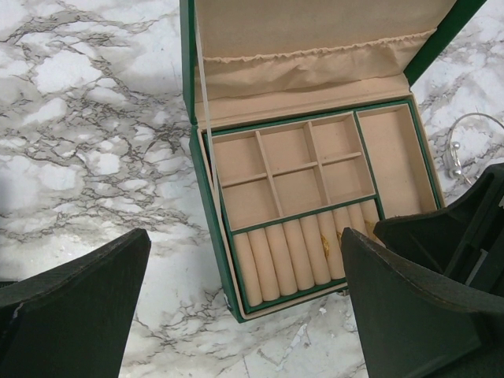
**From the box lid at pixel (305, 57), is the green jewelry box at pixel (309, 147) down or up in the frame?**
down

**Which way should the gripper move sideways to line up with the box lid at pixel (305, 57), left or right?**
right

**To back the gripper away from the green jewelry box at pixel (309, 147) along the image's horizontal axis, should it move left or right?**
left

